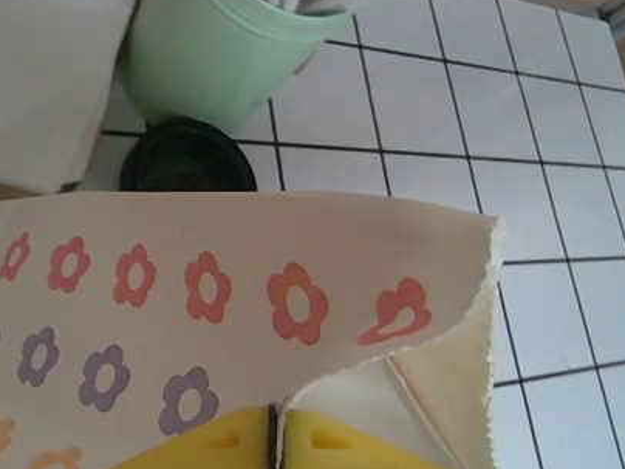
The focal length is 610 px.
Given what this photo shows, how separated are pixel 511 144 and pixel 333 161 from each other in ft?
0.706

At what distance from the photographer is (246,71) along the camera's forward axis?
34.9cm

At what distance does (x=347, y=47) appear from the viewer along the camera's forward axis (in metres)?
0.533

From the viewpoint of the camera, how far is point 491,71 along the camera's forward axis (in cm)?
62.5

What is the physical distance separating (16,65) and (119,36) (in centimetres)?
6.9

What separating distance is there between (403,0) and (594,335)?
0.363 meters

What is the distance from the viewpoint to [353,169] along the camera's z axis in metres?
0.497

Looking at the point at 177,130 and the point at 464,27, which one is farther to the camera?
the point at 464,27

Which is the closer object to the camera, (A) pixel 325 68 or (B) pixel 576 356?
(A) pixel 325 68

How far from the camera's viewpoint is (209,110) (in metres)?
0.391

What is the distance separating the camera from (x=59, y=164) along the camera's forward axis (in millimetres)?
322

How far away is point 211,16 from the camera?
1.027 feet

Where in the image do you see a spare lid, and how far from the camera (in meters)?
[184,158], 0.402 meters

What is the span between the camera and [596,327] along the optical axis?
59.4 centimetres

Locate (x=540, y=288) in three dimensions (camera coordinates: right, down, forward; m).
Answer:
(0.205, 0.048, 0.569)

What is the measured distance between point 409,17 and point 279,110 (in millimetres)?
195

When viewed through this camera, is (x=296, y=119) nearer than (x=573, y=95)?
Yes

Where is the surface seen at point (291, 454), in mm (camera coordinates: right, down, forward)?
(-3, 27, 77)
